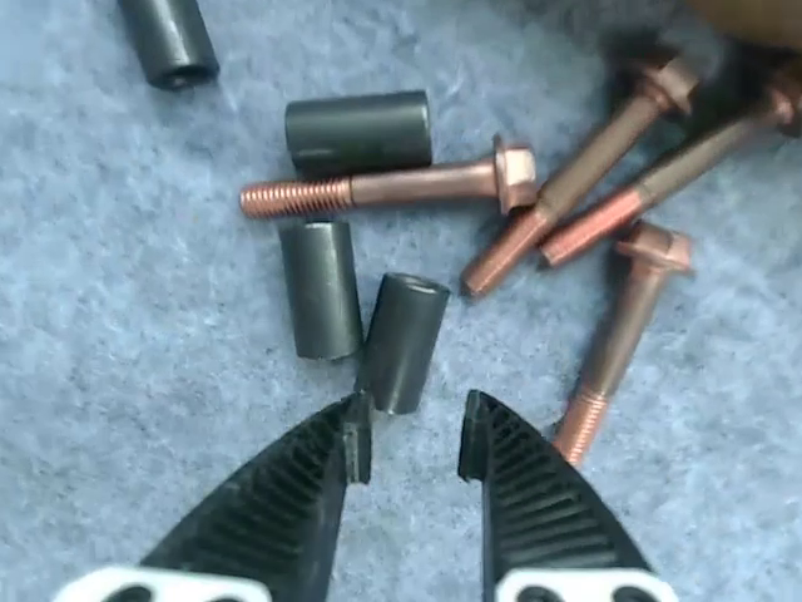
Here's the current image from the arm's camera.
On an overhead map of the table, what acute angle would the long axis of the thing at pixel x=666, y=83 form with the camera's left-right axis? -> ~45 degrees.
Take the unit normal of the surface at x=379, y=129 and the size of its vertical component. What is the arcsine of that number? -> ~81 degrees.
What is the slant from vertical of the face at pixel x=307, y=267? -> ~74 degrees.
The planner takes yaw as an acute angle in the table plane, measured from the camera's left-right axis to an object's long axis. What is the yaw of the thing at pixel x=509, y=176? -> ~1 degree.
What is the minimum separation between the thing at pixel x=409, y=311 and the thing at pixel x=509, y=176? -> ~1.6cm.
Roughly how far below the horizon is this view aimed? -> ~80 degrees.
